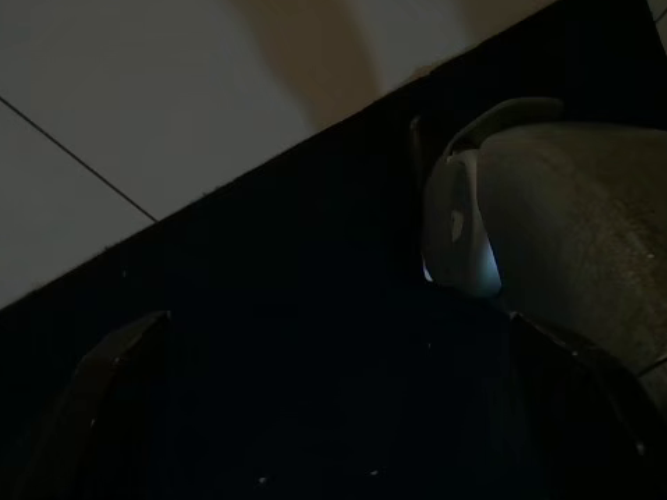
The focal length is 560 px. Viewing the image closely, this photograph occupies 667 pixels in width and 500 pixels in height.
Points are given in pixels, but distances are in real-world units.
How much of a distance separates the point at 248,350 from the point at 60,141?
0.295 metres

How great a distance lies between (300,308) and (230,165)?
0.167m

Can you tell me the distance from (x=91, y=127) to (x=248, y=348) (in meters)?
0.285

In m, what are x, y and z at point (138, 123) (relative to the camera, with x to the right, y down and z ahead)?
(-0.201, -0.130, 0.574)

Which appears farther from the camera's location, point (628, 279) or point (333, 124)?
point (333, 124)

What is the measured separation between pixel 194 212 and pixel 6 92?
226 mm

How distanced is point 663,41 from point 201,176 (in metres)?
0.474

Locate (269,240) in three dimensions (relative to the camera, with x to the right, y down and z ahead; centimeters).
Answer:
(-6.8, -1.0, 59.1)

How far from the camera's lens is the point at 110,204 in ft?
1.925

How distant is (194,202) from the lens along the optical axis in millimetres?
582

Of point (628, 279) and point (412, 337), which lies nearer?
point (628, 279)

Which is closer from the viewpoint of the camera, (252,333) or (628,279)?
(628,279)

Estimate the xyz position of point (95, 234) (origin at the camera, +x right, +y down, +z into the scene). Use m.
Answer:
(-0.253, -0.016, 0.587)

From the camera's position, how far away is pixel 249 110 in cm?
57.4

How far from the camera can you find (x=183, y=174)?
583 mm

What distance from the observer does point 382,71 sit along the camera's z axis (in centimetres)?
56.7

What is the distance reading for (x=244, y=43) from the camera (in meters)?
0.560

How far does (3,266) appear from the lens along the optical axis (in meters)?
0.594

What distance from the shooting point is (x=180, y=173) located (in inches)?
22.95

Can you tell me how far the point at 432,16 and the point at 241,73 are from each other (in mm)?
195

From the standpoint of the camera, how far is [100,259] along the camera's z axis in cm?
58.5
